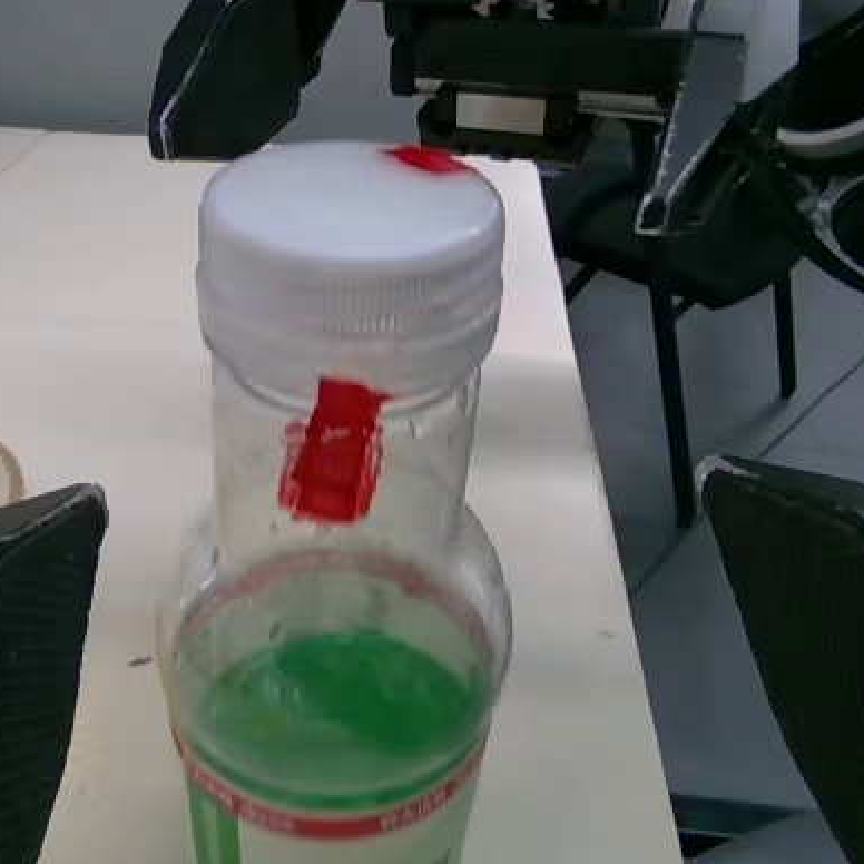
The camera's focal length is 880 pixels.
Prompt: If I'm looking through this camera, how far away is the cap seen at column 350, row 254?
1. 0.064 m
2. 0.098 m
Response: 2.

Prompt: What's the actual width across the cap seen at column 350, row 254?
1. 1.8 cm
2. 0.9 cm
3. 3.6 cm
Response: 3.

